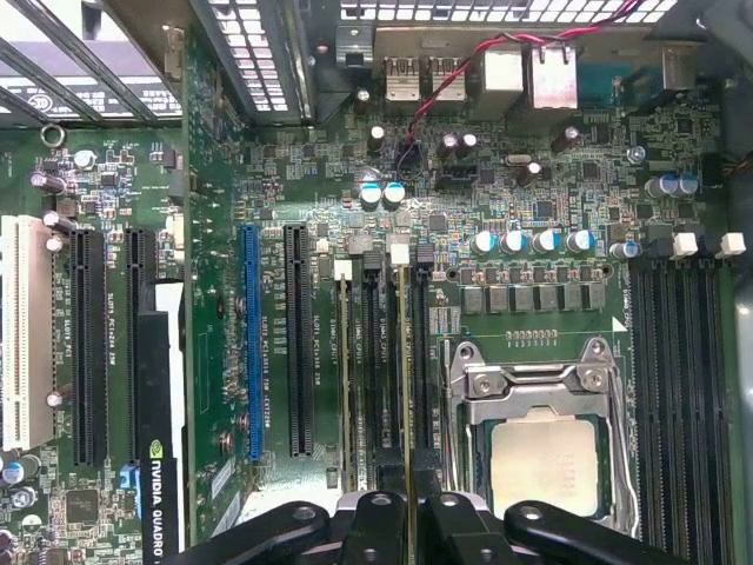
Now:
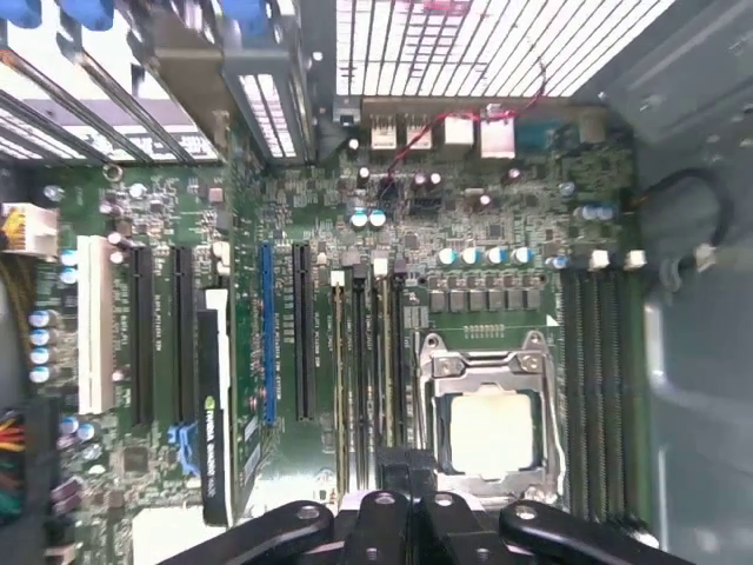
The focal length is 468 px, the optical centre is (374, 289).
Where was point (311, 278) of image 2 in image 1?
[308, 270]
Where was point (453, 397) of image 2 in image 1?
[494, 424]
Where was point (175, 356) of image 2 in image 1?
[131, 372]
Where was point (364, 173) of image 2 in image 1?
[377, 134]
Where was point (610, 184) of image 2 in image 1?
[691, 149]
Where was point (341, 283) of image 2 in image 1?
[348, 276]
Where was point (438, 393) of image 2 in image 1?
[474, 420]
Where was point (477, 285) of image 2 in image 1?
[522, 279]
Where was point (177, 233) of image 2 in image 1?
[135, 213]
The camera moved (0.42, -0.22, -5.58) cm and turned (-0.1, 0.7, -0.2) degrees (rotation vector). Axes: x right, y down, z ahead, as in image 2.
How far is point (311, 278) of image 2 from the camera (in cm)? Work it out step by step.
Same point in image 1: (308, 270)
Lens distortion: small
Without the rotation = (308, 270) rotated by (0.1, -0.7, 0.2) degrees = (302, 269)
Disparity in x = 302 - 311 = -9 px, too small to triangulate
Depth ~ 24.3 cm
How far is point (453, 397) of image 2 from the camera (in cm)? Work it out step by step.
Same point in image 1: (494, 424)
Lens distortion: small
Without the rotation = (494, 424) rotated by (0.1, -0.7, 0.2) degrees = (487, 423)
Disparity in x = 487 - 453 = 34 px
Pixels from centre = 487 - 374 = 113 px
Depth = (focal length * move right - pixels from centre * move ahead) / disparity = (468 * 0.42 - 113 * (-5.58)) / 34 = (196.56 - (-630.54)) / 34 = 827.1 / 34 = 24.3 cm
